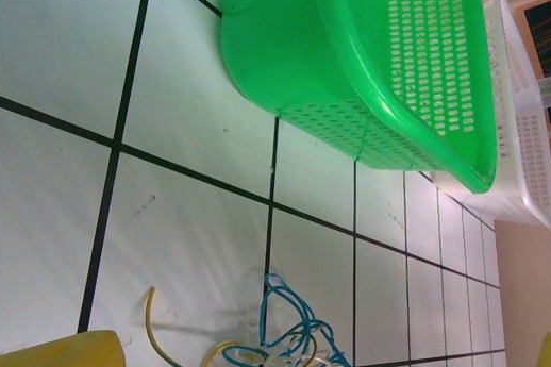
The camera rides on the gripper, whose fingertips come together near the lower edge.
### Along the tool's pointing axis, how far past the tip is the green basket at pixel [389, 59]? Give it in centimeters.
35.5 cm.

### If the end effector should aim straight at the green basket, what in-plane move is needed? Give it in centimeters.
Right by 6.1 cm / up by 1.3 cm.

